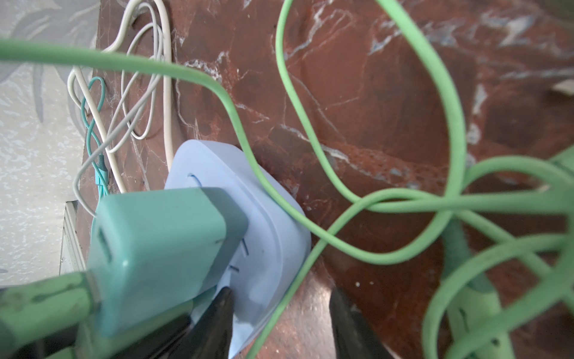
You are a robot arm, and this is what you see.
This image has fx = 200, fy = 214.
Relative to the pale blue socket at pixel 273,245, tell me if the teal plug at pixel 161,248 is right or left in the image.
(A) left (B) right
(A) left

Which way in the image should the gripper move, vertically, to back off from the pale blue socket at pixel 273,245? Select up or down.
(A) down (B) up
(A) down

